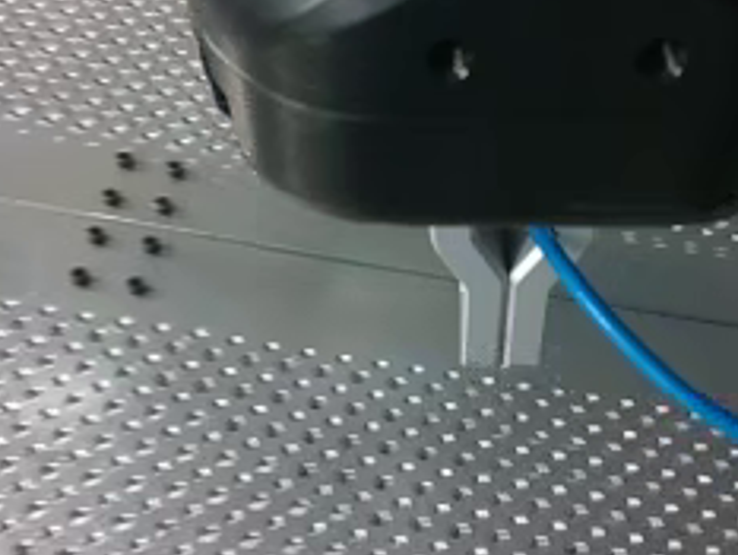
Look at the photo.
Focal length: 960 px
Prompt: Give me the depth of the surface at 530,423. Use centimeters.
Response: ~51.5 cm

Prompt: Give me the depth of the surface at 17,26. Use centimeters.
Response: ~66.2 cm

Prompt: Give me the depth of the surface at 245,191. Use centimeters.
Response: ~59.6 cm

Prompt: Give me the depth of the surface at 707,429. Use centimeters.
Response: ~52.5 cm

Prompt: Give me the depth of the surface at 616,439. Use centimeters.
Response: ~51.4 cm

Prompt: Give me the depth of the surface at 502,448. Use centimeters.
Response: ~50.4 cm

